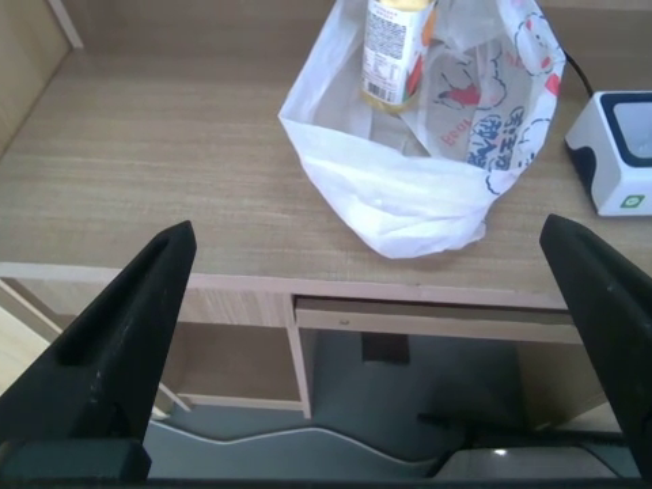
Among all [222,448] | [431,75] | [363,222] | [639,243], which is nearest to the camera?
[363,222]

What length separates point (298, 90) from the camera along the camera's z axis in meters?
0.41

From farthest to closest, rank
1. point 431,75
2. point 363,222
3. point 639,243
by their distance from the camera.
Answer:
1. point 431,75
2. point 639,243
3. point 363,222

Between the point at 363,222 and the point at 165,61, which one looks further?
the point at 165,61

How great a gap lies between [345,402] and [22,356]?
641 millimetres

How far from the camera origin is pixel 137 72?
55.6 cm

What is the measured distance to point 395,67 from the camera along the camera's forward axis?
46.6 cm

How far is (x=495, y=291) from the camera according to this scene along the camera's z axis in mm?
394

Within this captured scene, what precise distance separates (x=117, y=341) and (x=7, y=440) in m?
0.02

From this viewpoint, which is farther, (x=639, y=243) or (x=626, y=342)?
(x=639, y=243)

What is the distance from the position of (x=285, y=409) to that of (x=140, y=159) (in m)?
0.68

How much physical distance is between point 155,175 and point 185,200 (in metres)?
0.05

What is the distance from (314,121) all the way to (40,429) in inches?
14.89

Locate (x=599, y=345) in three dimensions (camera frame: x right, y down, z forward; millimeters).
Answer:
(63, 23, 101)

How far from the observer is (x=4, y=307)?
0.49m

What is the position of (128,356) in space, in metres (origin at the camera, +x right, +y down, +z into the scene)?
(-0.039, 0.022, 0.088)

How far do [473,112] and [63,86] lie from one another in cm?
49.0

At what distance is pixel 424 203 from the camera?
369mm

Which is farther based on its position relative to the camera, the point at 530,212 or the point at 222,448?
the point at 222,448

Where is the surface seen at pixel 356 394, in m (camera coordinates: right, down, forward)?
(0.072, 0.345, 1.014)

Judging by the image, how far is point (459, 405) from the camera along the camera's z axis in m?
1.00

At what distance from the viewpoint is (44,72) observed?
0.53 meters

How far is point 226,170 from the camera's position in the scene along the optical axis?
46.4 cm
